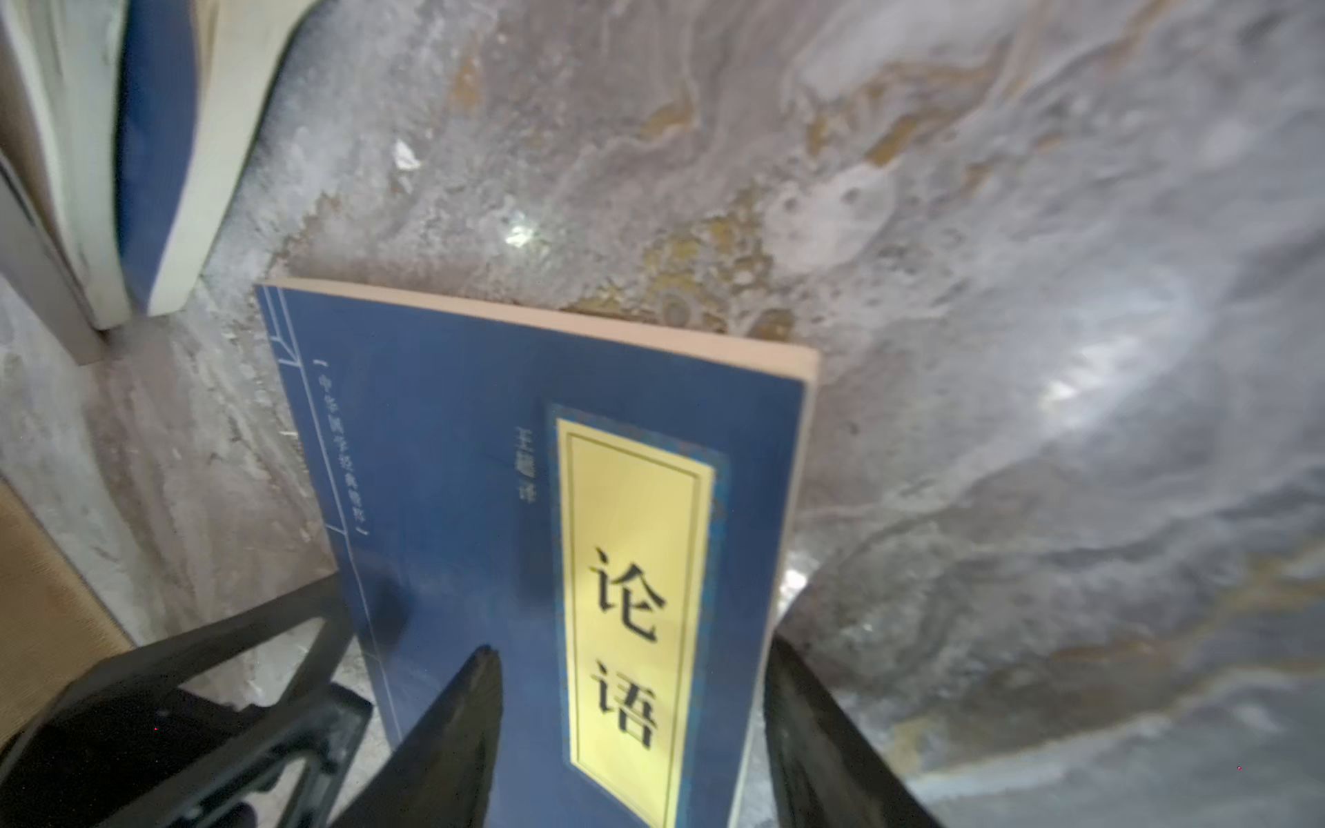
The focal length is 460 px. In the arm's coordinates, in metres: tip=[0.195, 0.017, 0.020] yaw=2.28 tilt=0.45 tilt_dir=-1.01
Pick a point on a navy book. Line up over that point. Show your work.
Navy book: at (554, 464)
Where the gripper would land: (645, 664)
Error right in the image ≈ -0.020 m
Error up in the image ≈ 0.040 m
Image right, in the arm's axes = (cos(yaw), sin(yaw)) = (cos(2.28), sin(2.28)) = (-0.651, 0.759)
Image up, in the arm's axes = (-sin(yaw), cos(yaw)) = (-0.759, -0.651)
Move = error right · image right + error up · image up = -0.020 · (-0.651, 0.759) + 0.040 · (-0.759, -0.651) = (-0.017, -0.041) m
Goal = tip + move = (0.195, 0.017) + (-0.017, -0.041) = (0.178, -0.024) m
Distance to move = √((-0.017)² + (-0.041)²) = 0.044 m
Lined up before the move (within 0.02 m)? 0.044 ≥ 0.02, so no
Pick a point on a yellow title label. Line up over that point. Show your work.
Yellow title label: at (637, 493)
Where the gripper would land: (645, 664)
Error right in the image ≈ -0.002 m
Error up in the image ≈ 0.039 m
Image right, in the arm's axes = (cos(yaw), sin(yaw)) = (cos(2.28), sin(2.28)) = (-0.651, 0.759)
Image up, in the arm's axes = (-sin(yaw), cos(yaw)) = (-0.759, -0.651)
Move = error right · image right + error up · image up = -0.002 · (-0.651, 0.759) + 0.039 · (-0.759, -0.651) = (-0.028, -0.027) m
Goal = tip + move = (0.195, 0.017) + (-0.028, -0.027) = (0.167, -0.010) m
Distance to move = √((-0.028)² + (-0.027)²) = 0.039 m
Lined up before the move (within 0.02 m)? 0.039 ≥ 0.02, so no
